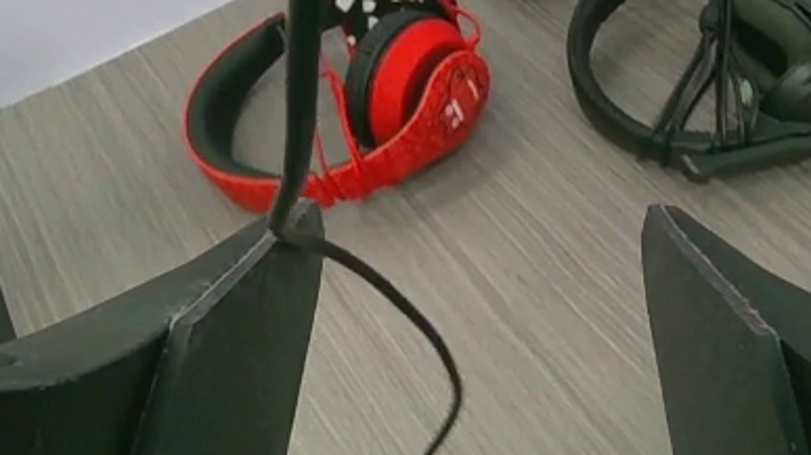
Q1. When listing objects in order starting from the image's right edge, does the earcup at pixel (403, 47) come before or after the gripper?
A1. after

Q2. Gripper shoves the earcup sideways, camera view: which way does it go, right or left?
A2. left

